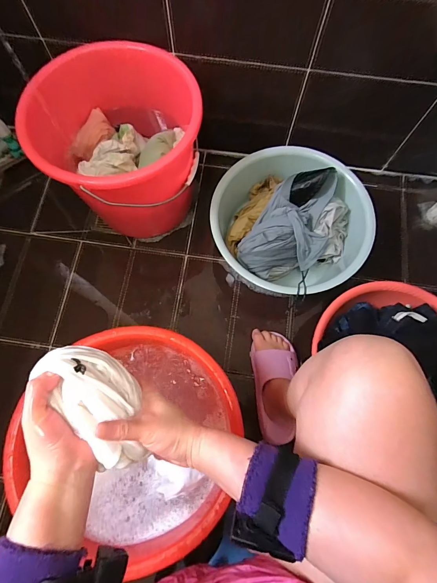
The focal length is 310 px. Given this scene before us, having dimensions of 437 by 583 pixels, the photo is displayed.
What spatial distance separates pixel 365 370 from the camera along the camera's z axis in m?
0.325

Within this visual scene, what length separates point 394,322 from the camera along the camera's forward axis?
2.070 feet

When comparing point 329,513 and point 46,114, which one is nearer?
point 329,513

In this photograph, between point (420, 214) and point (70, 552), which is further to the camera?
point (420, 214)

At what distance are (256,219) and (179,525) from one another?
646 millimetres

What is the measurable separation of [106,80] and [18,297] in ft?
1.975

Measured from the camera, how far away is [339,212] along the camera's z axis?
0.781 m

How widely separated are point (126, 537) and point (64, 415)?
0.298 meters

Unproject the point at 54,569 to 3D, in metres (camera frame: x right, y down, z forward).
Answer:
(-0.137, 0.233, 0.263)

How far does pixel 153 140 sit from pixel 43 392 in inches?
25.54

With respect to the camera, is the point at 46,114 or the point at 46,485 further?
the point at 46,114

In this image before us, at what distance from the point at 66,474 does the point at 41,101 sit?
73.1cm

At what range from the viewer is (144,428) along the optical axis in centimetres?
32.3

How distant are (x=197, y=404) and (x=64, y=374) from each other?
10.97 inches

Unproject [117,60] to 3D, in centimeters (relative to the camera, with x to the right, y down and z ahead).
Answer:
(-22.4, -51.1, 69.5)

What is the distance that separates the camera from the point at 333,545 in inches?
10.63

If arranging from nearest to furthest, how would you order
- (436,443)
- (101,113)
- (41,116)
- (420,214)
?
(436,443)
(41,116)
(101,113)
(420,214)

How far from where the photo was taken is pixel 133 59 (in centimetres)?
69.9

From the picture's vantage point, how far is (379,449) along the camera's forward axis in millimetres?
305

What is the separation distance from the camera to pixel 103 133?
30.27 inches

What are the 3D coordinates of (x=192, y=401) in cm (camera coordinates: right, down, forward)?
(-4.6, 19.2, 54.9)

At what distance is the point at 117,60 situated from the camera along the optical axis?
0.695 metres

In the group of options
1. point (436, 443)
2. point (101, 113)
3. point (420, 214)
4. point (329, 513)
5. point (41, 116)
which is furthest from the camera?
point (420, 214)
